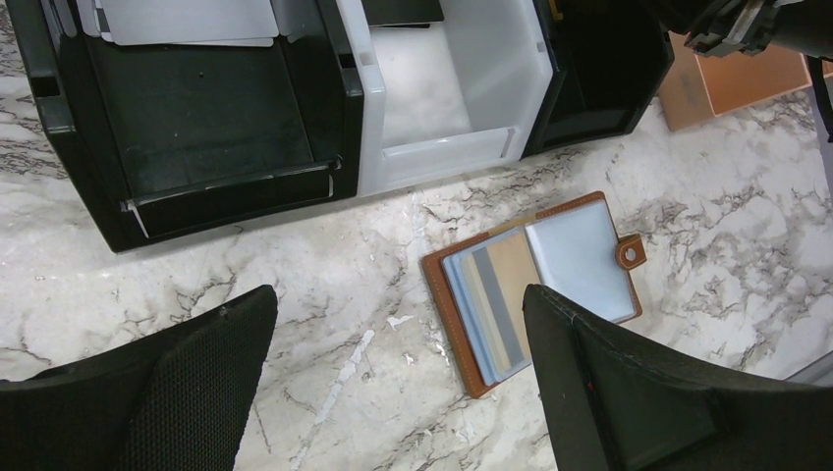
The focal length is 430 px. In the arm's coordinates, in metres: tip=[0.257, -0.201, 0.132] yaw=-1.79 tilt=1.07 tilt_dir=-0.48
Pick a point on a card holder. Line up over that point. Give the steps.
Card holder: at (629, 255)
Spot straight below the gripper: (321, 296)
Gap right in the image ≈ 0.211 m
Gap up in the image ≈ 0.030 m
Image right, in the arm's axes = (cos(yaw), sin(yaw)) = (cos(-1.79), sin(-1.79)) = (-0.217, -0.976)
Image up, in the arm's axes = (-sin(yaw), cos(yaw)) = (0.976, -0.217)
Move = gap right * image right + gap up * image up = 0.211 * (-0.217, -0.976) + 0.030 * (0.976, -0.217) = (-0.017, -0.212) m
Goal = tip + move = (0.257, -0.201) + (-0.017, -0.212) = (0.240, -0.413) m
Length of the move = sqrt((-0.017)^2 + (-0.212)^2) = 0.213 m
Lined up before the move (within 0.02 m)? 0.213 >= 0.02, so no
